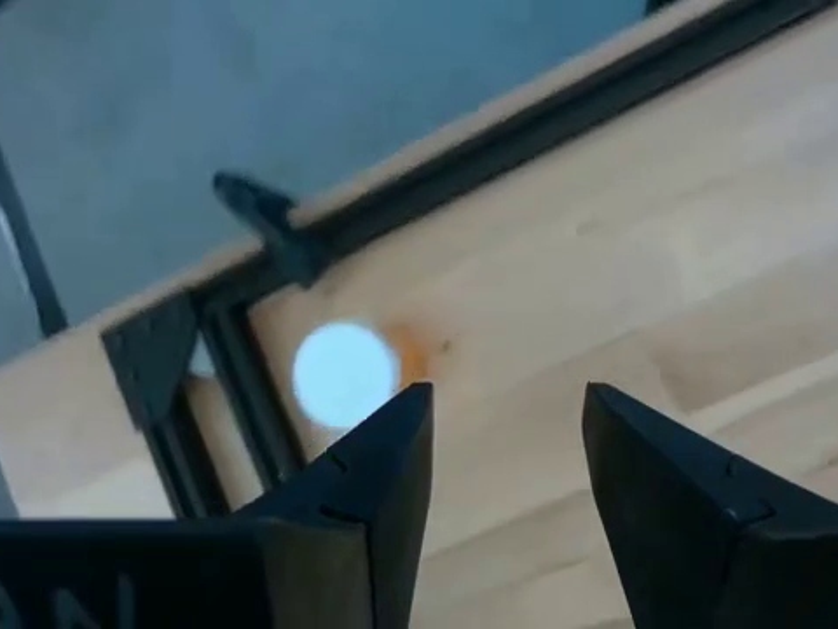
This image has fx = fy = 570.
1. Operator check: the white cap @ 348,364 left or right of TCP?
left
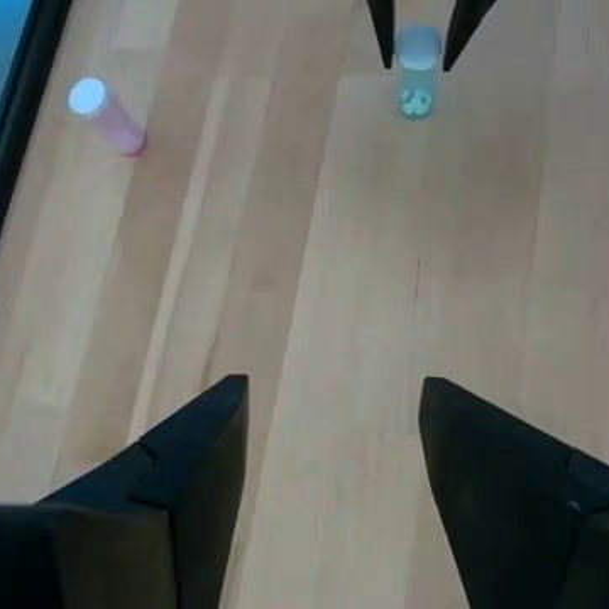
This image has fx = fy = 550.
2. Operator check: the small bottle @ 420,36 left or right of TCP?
right
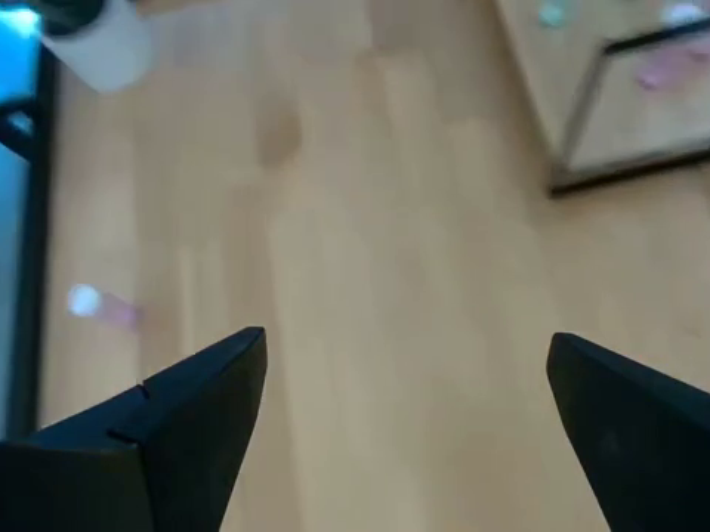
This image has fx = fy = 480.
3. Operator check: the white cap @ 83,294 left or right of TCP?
left
